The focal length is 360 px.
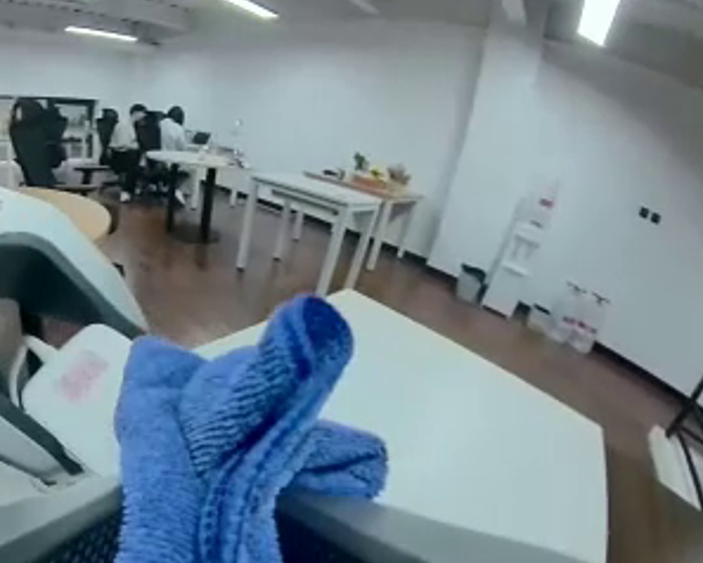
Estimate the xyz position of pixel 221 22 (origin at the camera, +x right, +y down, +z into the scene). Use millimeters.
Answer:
(-1550, -3820, 4338)

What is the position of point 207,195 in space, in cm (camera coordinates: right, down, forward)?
(-133.1, -86.0, 318.1)

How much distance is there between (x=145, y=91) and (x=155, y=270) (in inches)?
179.93

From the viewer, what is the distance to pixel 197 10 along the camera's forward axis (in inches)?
172.87

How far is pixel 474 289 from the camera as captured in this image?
143.36 inches

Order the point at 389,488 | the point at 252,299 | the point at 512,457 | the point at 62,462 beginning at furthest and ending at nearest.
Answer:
the point at 252,299 → the point at 512,457 → the point at 389,488 → the point at 62,462

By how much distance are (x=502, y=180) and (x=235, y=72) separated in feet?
11.933

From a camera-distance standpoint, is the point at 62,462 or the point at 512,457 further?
the point at 512,457

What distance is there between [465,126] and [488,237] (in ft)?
3.732

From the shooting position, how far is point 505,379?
71.2cm

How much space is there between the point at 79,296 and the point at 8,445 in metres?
0.074

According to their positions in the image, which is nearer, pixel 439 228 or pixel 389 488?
pixel 389 488

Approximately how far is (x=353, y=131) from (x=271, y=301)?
2628 mm

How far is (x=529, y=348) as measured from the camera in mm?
3068

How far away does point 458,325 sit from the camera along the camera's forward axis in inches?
119.88

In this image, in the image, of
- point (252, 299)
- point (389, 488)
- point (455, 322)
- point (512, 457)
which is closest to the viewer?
point (389, 488)

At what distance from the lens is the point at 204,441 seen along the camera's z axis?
0.256ft

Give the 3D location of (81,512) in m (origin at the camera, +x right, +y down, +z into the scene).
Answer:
(-0.055, 0.053, 0.053)

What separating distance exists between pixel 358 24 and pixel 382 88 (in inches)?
32.98

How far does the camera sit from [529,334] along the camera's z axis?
336.3 cm

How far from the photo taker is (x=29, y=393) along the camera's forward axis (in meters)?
0.099

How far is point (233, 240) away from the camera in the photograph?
10.768ft

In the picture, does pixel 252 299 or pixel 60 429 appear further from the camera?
pixel 252 299
